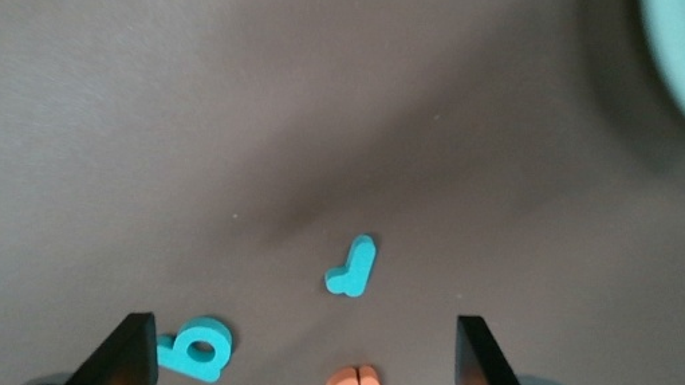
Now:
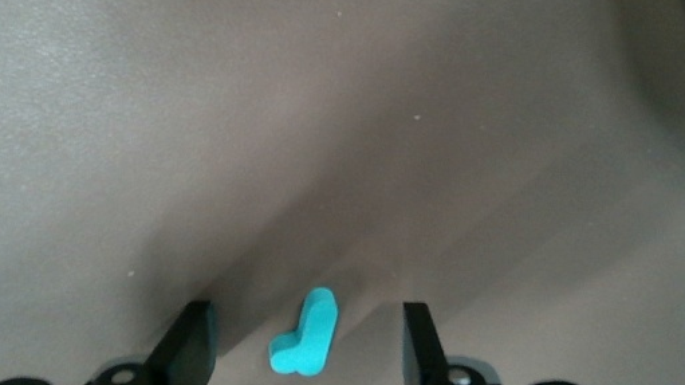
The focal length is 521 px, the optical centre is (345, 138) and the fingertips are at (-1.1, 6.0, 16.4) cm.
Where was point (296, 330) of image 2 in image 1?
[345, 264]
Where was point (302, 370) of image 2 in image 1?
[348, 292]
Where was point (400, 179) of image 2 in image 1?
[423, 160]
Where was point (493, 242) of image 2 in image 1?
[490, 211]
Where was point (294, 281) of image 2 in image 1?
[345, 228]
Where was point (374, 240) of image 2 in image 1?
[403, 203]
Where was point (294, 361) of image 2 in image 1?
[343, 285]
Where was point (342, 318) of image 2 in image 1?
[378, 256]
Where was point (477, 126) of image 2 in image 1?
[480, 126]
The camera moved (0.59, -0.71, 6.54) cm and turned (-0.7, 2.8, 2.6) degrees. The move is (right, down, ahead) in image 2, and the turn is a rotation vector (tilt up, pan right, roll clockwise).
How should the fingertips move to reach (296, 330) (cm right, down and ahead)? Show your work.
In image 1: (345, 264)
Lens distortion: small
Corrected for the turn = (345, 264) rotated by (0.7, -2.8, -2.6) degrees = (325, 258)
Parallax in y = 258 - 330 = -72 px
Pixels from centre = 258 - 138 = 120 px
Depth = (focal length * move down - pixels from centre * move ahead) / parallax = (521 * (-0.71) - 120 * 6.54) / (-72) = (-369.91 - 784.8) / (-72) = -1154.71 / (-72) = 16.0 cm
Right of the camera = (x - centre x) * depth / focal length = (296 - 345) * 16.0 / 521 = -1.5 cm
Down from the camera = (y - centre y) * depth / focal length = (330 - 138) * 16.0 / 521 = 5.9 cm
Offset = (right, down, depth) - fingertips = (-1.5, 5.9, 16.0) - (-1.1, 6.0, 16.4) = (-0.4, -0.1, -0.4) cm
Would the fingertips close on that exact spot? yes
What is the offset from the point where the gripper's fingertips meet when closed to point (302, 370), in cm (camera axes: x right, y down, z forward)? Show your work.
In image 1: (348, 292)
Lens distortion: small
Corrected for the turn = (348, 292) rotated by (0.7, -2.8, -2.6) degrees = (329, 285)
Parallax in y = 285 - 370 = -85 px
Pixels from centre = 285 - 138 = 147 px
Depth = (focal length * move down - pixels from centre * move ahead) / parallax = (521 * (-0.71) - 147 * 6.54) / (-85) = (-369.91 - 961.38) / (-85) = -1331.29 / (-85) = 15.7 cm
Right of the camera = (x - centre x) * depth / focal length = (302 - 345) * 15.7 / 521 = -1.3 cm
Down from the camera = (y - centre y) * depth / focal length = (370 - 138) * 15.7 / 521 = 7.0 cm
Offset = (right, down, depth) - fingertips = (-1.3, 7.0, 15.7) - (-1.1, 6.0, 16.4) = (-0.2, 1.0, -0.7) cm
Would the fingertips close on that exact spot? yes
